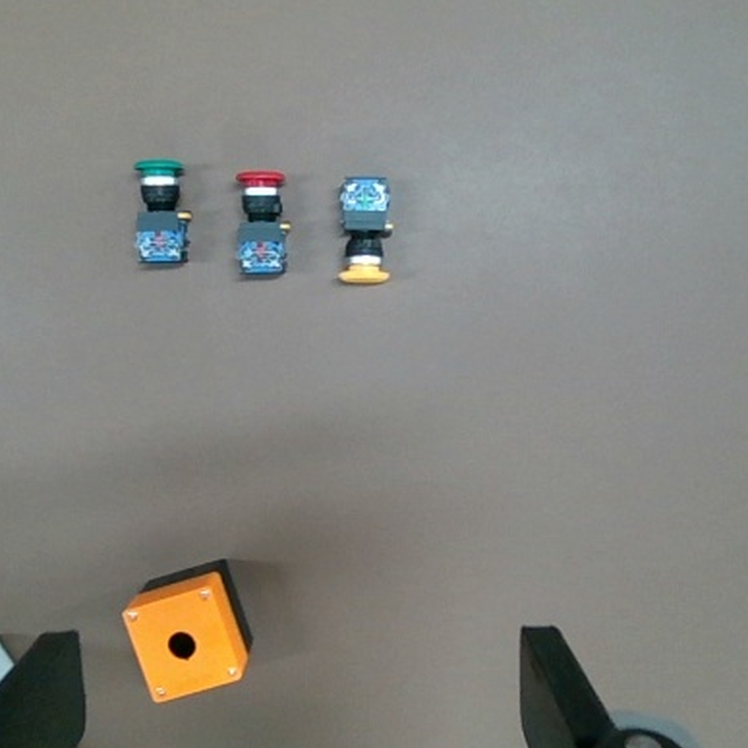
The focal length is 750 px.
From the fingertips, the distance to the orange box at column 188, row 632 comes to 44.7 centimeters.
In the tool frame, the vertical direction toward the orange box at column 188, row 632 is down.
